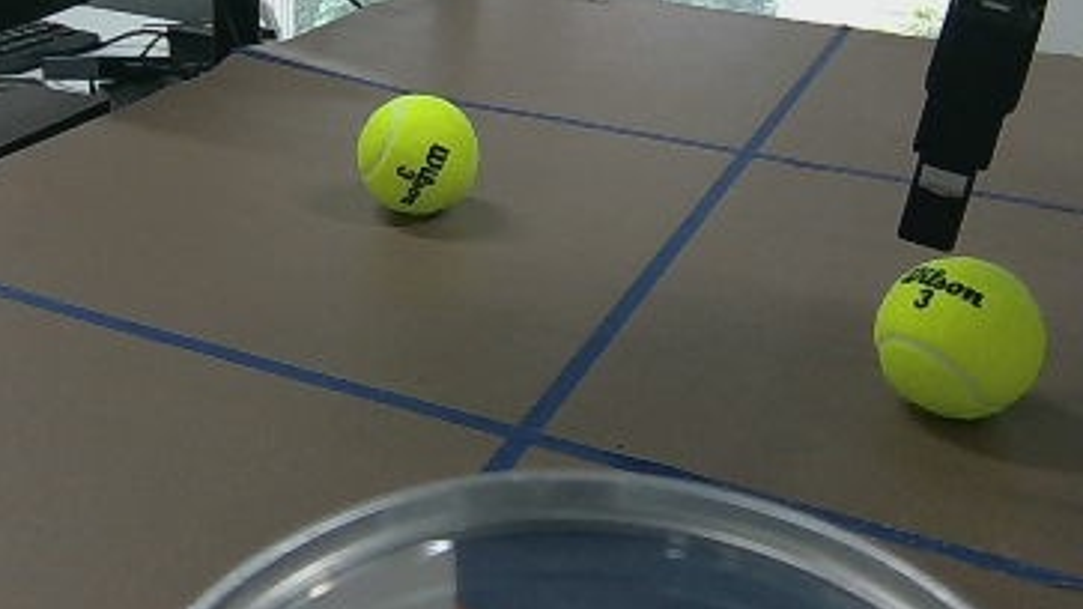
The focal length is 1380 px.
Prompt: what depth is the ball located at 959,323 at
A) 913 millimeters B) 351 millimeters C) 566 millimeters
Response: C

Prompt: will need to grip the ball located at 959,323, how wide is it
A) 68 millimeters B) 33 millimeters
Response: A

